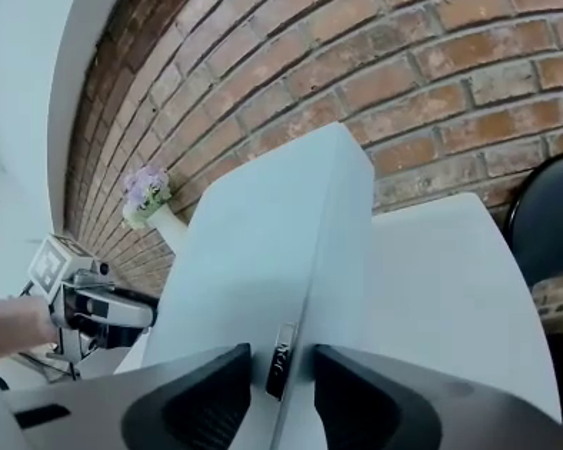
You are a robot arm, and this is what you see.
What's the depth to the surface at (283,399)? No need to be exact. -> 9 centimeters
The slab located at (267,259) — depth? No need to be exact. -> 14 centimeters
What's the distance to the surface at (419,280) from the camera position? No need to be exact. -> 24 centimeters
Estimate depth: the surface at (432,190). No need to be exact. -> 35 centimeters
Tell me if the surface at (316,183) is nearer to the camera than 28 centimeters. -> yes
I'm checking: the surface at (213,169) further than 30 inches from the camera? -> no
